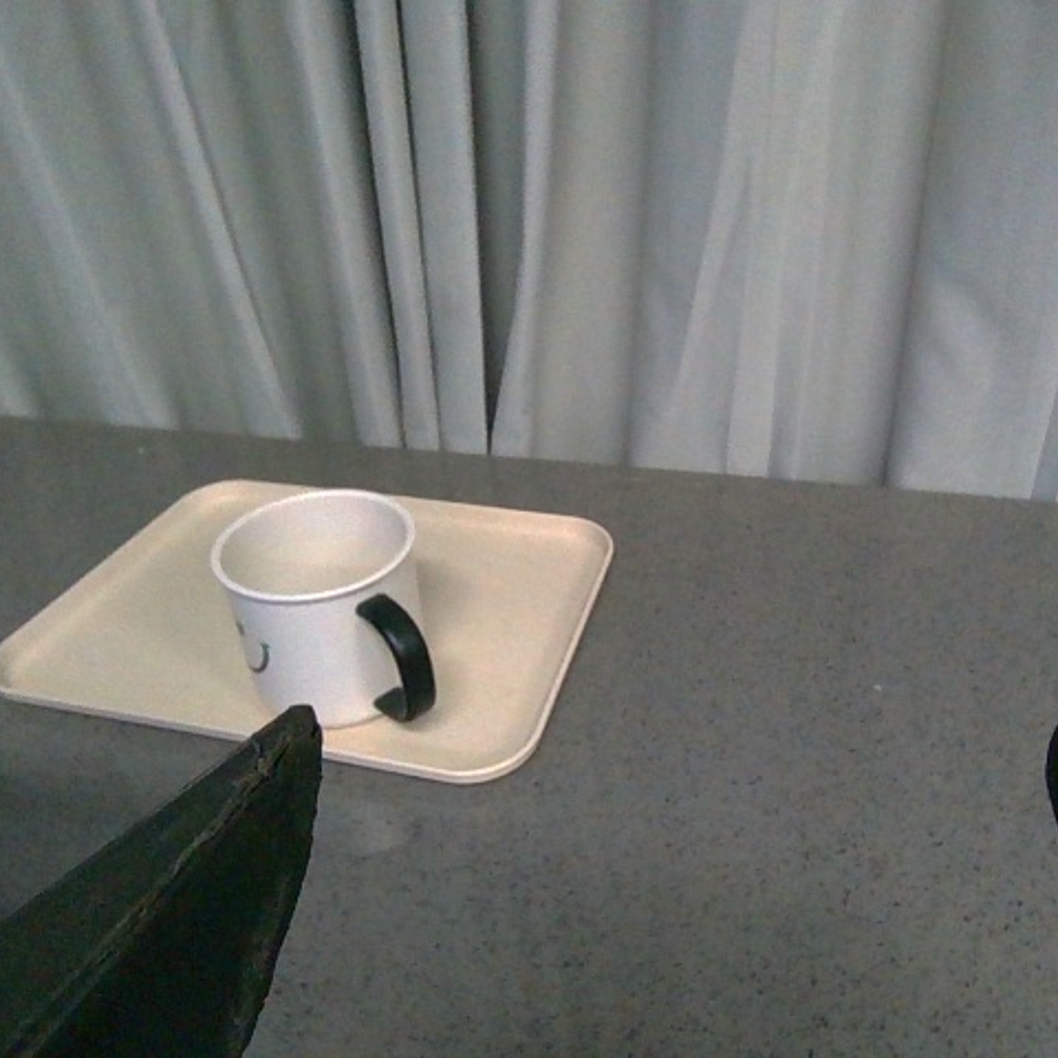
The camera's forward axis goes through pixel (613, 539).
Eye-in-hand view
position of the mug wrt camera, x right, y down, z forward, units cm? [-15.6, 1.7, 46.1]
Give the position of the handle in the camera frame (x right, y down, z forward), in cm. [-9.3, 7.3, 39.8]
